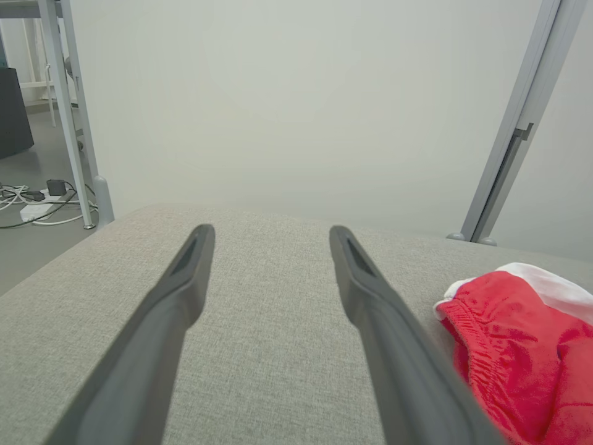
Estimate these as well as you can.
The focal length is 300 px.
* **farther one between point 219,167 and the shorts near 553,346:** point 219,167
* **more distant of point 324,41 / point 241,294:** point 324,41
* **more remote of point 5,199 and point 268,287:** point 5,199
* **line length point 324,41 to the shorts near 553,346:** 0.613 metres
